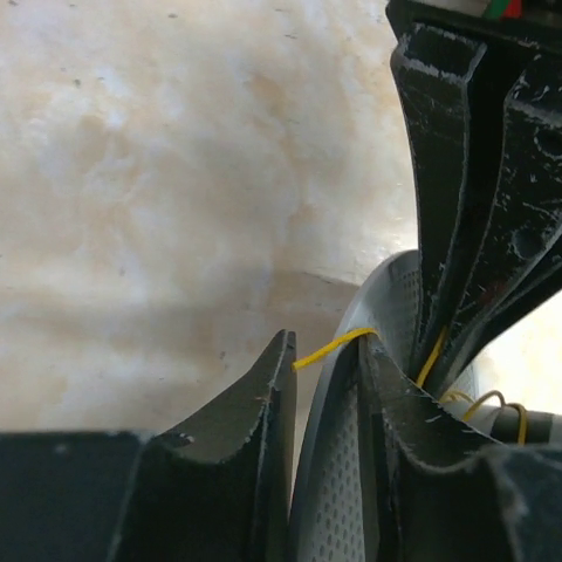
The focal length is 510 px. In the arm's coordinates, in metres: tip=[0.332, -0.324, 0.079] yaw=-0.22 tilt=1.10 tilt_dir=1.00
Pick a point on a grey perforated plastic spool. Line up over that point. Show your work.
Grey perforated plastic spool: pixel (327, 514)
Where the gripper would land: (326, 346)
Error right in the picture ≈ -0.009 m
Error up in the picture ≈ -0.041 m
Picture right, in the arm's axes = (cos(yaw), sin(yaw)) = (cos(-0.22), sin(-0.22)) = (0.976, -0.218)
Picture up, in the arm's axes = (-sin(yaw), cos(yaw)) = (0.218, 0.976)
Move = error right · picture right + error up · picture up = -0.009 · (0.976, -0.218) + (-0.041) · (0.218, 0.976) = (-0.018, -0.038) m
New position = tip + move = (0.332, -0.324) + (-0.018, -0.038) = (0.314, -0.362) m
Distance to move = √((-0.018)² + (-0.038)²) = 0.042 m
Lined up before moving (within 0.02 m)? 0.042 ≥ 0.02, so no
